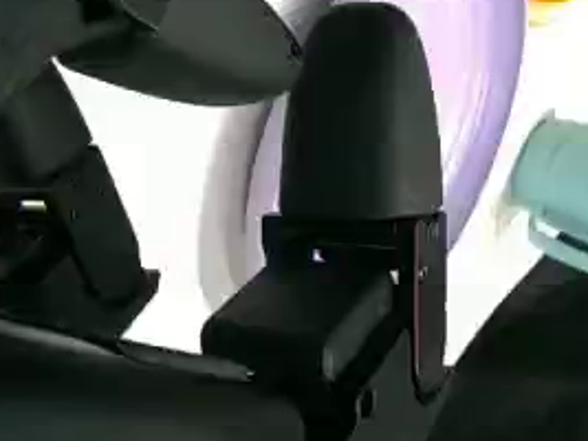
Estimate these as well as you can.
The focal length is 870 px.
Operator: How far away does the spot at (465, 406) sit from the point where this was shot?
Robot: 38.8 inches
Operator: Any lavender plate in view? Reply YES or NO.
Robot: YES
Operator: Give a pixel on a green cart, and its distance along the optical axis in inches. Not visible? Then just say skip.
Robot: skip
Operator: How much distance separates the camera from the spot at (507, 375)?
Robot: 39.6 inches
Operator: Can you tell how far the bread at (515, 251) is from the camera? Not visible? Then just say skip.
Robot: skip
